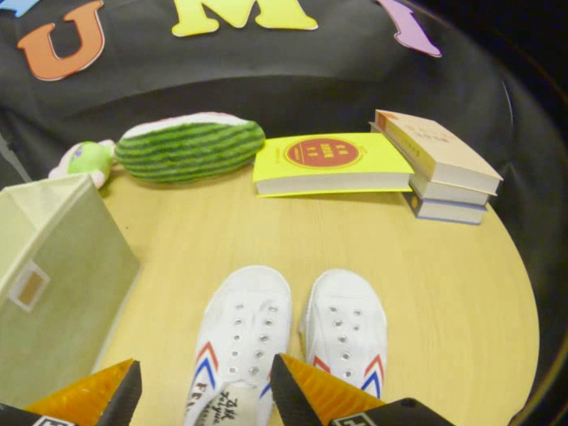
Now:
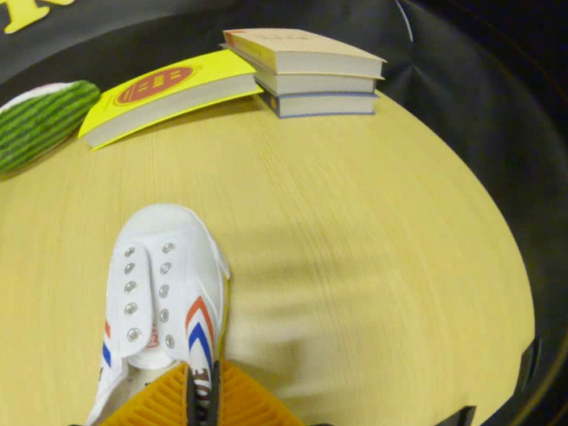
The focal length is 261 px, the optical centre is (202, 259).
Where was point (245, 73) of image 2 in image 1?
[405, 172]
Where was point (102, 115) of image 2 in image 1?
[277, 168]
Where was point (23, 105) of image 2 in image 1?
[205, 127]
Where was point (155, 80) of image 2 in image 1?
[322, 148]
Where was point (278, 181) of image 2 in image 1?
[412, 274]
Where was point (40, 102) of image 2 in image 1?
[222, 131]
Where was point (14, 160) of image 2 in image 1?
[176, 176]
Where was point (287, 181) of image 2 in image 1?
[417, 276]
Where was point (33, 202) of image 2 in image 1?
[195, 225]
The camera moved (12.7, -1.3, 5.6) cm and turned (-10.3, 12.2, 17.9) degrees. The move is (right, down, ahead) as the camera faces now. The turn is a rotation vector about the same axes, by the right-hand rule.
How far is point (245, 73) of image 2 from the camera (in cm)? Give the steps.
In image 1: (405, 172)
Lens distortion: too large to triangulate
Depth ≈ 25.0 cm
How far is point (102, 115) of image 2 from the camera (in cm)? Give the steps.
In image 1: (277, 168)
Lens distortion: too large to triangulate
Depth ≈ 32.1 cm
